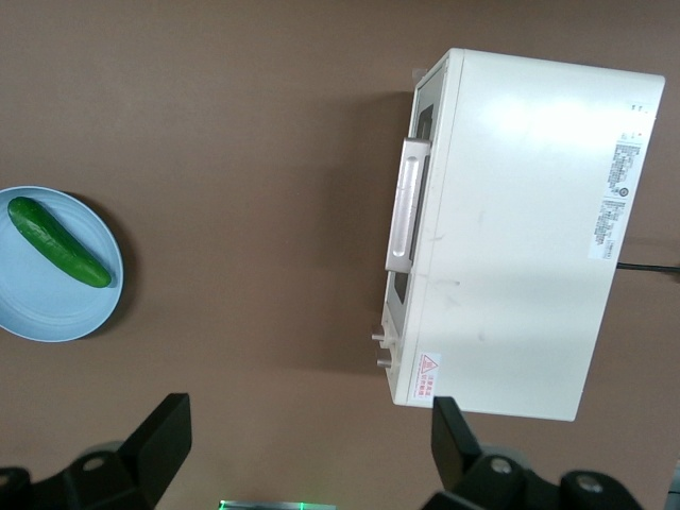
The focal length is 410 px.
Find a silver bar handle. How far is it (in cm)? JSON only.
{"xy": [417, 149], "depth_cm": 39.4}
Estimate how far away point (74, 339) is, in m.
0.59
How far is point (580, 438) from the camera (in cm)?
68.4
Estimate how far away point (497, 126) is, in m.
0.37
